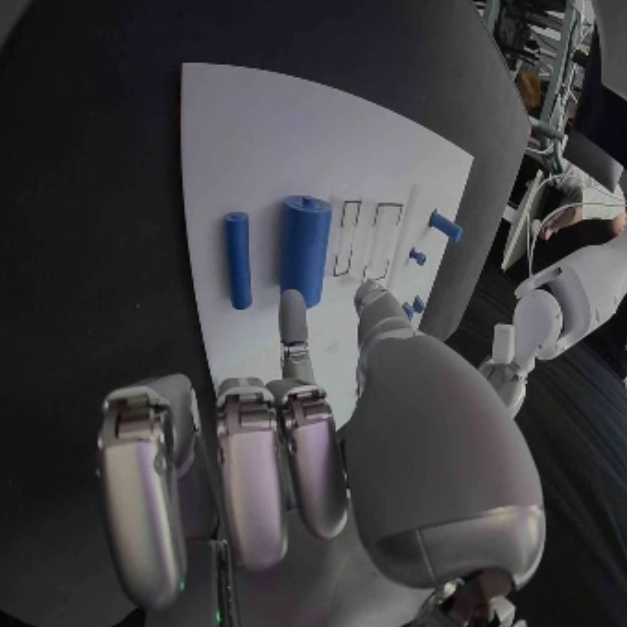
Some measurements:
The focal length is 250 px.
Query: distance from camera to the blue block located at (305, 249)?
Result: 16.3 cm
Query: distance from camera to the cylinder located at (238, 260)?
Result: 15.5 cm
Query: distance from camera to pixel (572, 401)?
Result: 103.7 cm
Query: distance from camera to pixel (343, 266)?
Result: 22.2 cm
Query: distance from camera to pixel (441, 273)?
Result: 42.6 cm
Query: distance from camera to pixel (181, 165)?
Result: 12.0 cm
